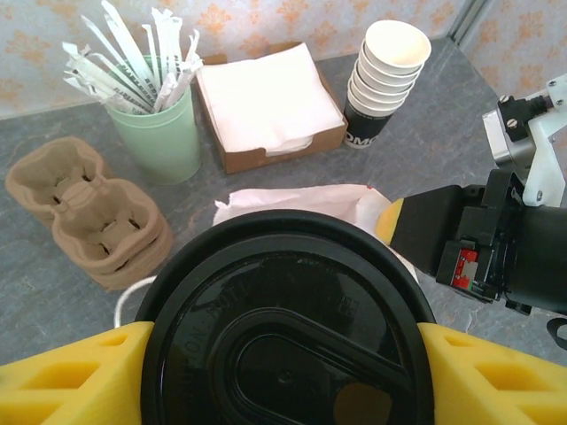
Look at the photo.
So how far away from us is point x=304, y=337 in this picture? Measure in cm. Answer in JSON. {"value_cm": 8.7}
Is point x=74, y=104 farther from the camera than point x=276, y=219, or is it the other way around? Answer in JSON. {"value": "point x=74, y=104"}
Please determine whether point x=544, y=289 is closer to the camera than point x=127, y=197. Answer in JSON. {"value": true}
